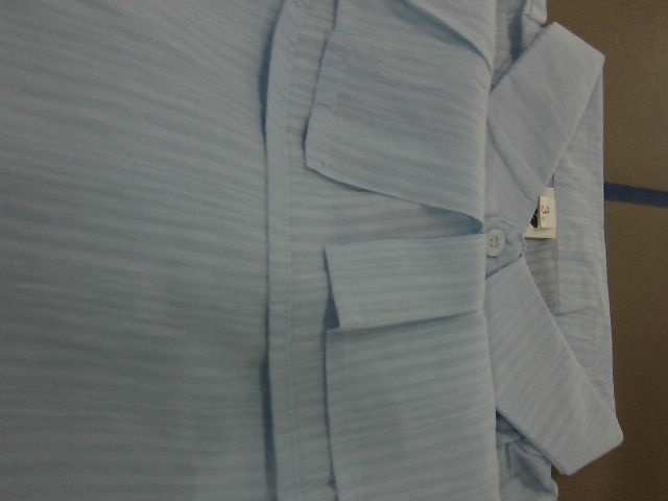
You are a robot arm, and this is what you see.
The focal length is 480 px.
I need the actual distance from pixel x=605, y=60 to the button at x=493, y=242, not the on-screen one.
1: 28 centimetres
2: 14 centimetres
2
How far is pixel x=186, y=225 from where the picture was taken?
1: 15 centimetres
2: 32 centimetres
1
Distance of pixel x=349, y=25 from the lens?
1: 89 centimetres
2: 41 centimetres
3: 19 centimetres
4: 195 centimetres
3
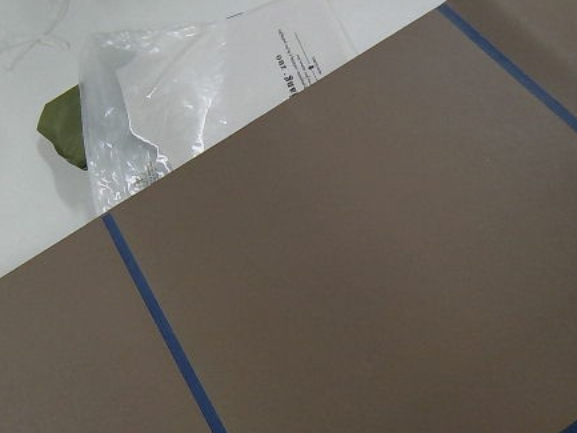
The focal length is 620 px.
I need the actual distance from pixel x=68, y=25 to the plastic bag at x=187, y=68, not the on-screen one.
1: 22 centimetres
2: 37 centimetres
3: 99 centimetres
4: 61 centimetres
1
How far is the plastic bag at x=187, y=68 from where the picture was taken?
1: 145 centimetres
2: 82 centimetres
2
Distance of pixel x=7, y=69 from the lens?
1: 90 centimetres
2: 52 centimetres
1
